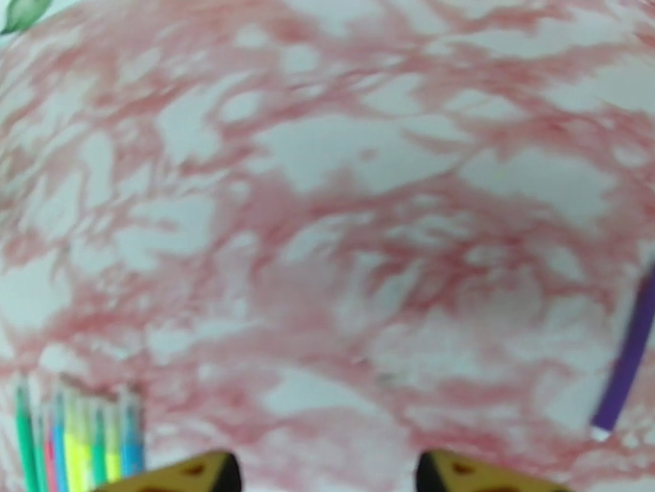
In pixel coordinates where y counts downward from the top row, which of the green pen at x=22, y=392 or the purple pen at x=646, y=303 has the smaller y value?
The purple pen.
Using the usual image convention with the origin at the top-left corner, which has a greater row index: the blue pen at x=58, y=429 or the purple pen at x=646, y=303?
The blue pen.
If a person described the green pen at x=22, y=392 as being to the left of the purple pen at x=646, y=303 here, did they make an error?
No.
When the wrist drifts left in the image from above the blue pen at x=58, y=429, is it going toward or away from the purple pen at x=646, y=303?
Away from.
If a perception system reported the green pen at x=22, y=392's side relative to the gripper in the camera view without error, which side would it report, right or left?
Left.
